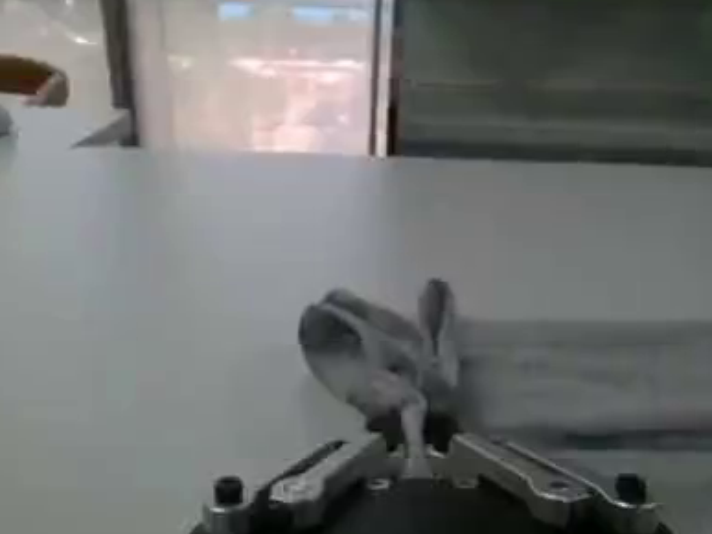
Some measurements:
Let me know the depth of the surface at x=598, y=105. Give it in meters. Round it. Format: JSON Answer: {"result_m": 1.3}
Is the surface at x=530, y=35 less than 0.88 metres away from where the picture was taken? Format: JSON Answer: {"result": false}
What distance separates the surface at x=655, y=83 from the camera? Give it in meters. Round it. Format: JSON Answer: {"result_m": 1.5}
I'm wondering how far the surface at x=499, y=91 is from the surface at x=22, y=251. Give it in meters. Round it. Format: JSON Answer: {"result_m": 1.2}
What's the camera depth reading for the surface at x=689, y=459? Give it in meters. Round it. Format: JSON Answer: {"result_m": 0.2}
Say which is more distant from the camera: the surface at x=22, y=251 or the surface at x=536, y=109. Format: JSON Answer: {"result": "surface at x=536, y=109"}
